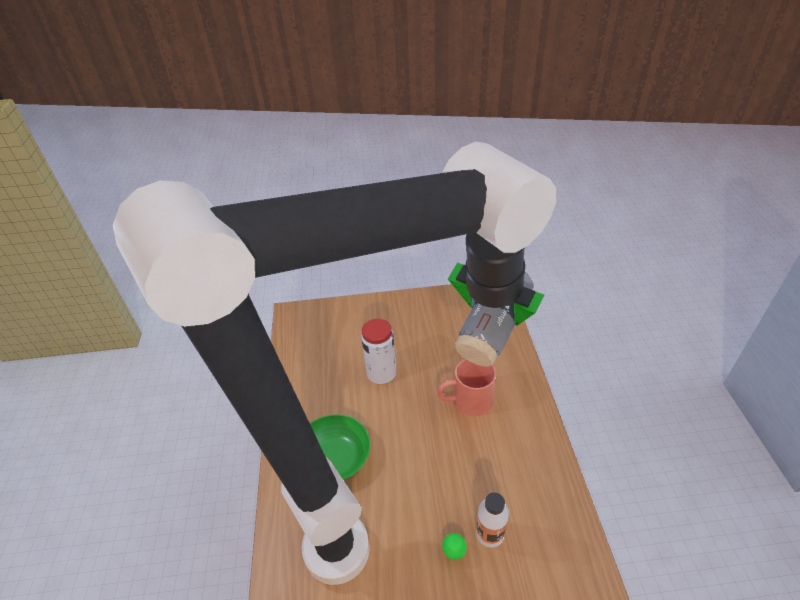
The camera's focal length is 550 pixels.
Can you tell how far the mug at (470, 396) is from the camera? A rough figure will do. Tell me briefly.
Answer: The depth is 41in.
The ball at (454, 546) further away than the jar at (379, 351)? Answer yes or no.
Answer: no
distance camera the spot at (605, 162)
A rough figure will do. Tell me briefly.
Answer: The spot at (605, 162) sits about 121in away.
closer one? the bottle at (492, 520) / the spot at (429, 48)
Tell me briefly.
Answer: Pretty sure it's the bottle at (492, 520).
How far is the spot at (62, 173) away from the mug at (470, 396)? A rough figure will do. Tell me briefly.
Answer: My estimate is 127in.
